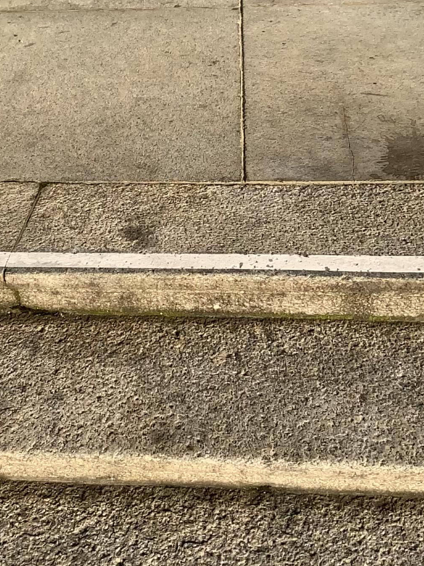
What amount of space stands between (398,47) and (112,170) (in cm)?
117

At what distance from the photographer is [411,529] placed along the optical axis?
118cm

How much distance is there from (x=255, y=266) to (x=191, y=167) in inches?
15.9

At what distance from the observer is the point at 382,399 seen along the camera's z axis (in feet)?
4.02

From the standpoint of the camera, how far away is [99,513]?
121 centimetres

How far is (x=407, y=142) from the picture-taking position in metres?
1.67

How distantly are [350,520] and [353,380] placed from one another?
235mm

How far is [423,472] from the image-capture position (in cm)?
113

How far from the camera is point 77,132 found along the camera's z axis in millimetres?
1742

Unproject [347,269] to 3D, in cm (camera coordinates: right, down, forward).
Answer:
(26, -3, 129)

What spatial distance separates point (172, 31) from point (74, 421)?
165cm

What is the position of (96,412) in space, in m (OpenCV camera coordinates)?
(-0.21, 0.23, 1.21)

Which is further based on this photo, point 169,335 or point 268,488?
point 169,335

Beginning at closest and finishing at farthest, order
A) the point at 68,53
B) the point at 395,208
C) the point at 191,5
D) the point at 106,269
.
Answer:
the point at 106,269 → the point at 395,208 → the point at 68,53 → the point at 191,5

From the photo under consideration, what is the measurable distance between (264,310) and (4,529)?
622 mm

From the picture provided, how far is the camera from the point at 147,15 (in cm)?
253

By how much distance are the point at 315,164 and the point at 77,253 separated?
628 mm

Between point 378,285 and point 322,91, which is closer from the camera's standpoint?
point 378,285

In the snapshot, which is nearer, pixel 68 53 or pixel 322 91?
pixel 322 91

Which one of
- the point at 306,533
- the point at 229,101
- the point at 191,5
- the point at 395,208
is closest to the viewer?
the point at 306,533

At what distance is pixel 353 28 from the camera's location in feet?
7.77

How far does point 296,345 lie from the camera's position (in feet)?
4.35

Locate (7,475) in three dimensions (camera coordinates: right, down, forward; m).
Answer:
(-0.37, 0.35, 1.24)
